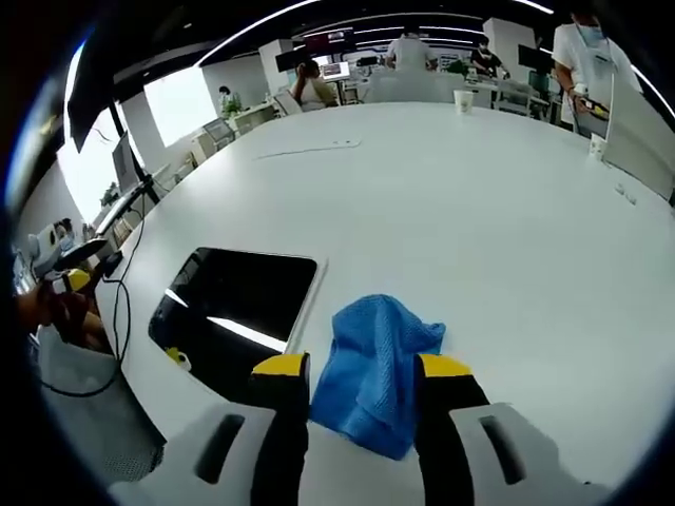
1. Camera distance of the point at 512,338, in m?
approx. 0.137 meters
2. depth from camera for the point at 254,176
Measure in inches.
approx. 16.9 inches
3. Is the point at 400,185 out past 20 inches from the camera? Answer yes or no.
no
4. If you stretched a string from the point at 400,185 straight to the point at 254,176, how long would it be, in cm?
approx. 31.4 centimeters
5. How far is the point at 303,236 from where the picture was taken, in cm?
approx. 25.9 centimeters
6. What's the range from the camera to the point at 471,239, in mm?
approx. 215 millimeters
